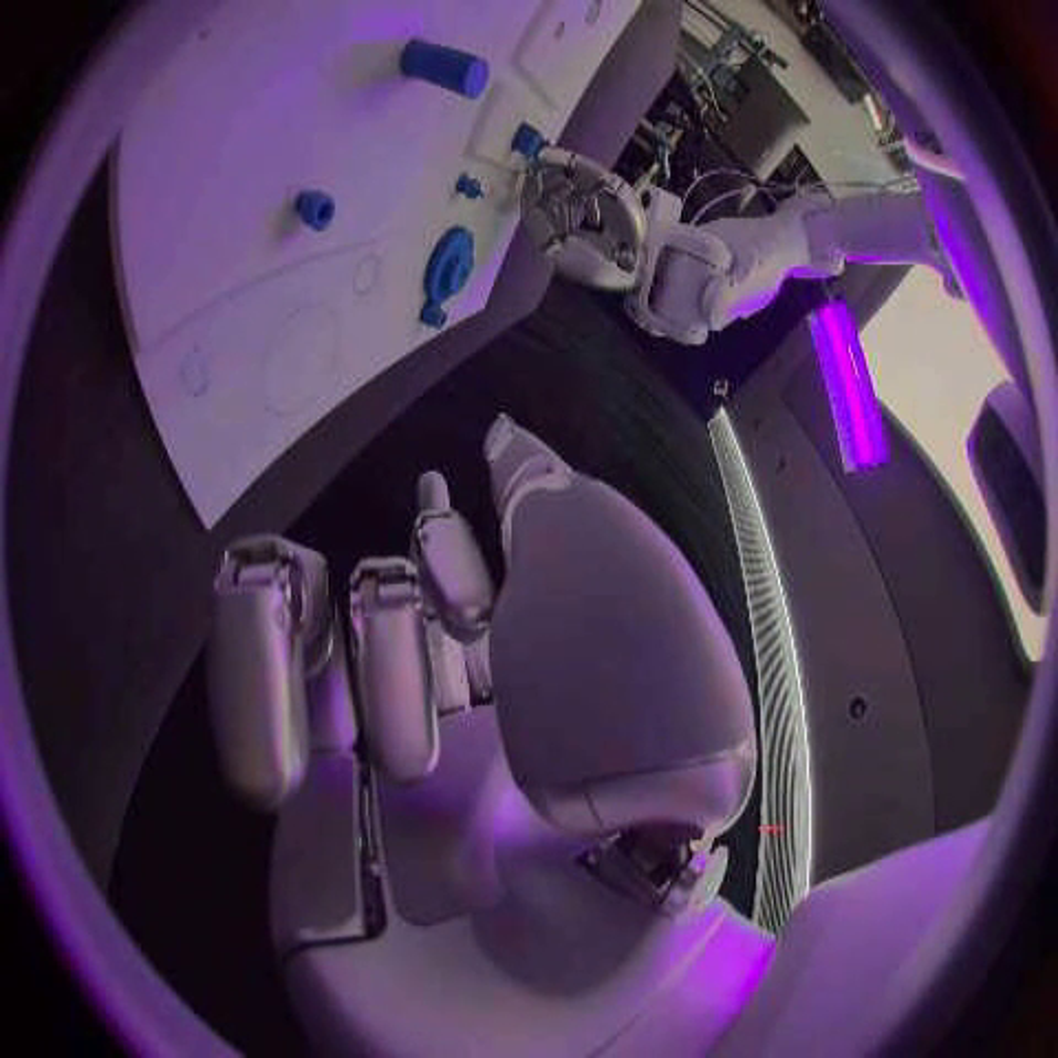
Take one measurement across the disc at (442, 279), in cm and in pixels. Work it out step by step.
True size ≈ 8.0 cm
Edges: (422, 320), (467, 230)
Apparent size = √((467 - 422)² + (320 - 230)²) = 101 px
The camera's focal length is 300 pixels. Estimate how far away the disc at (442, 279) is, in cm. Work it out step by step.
Distance from the camera = focal length · true size / apparent size = 300 · 8.0 / 101 = 23.8 cm
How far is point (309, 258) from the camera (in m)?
0.106
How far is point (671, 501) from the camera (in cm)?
151.4
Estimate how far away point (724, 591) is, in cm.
147.4
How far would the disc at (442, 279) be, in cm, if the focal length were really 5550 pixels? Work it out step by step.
Distance from the camera = focal length · true size / apparent size = 5550 · 8.0 / 101 = 439.6 cm
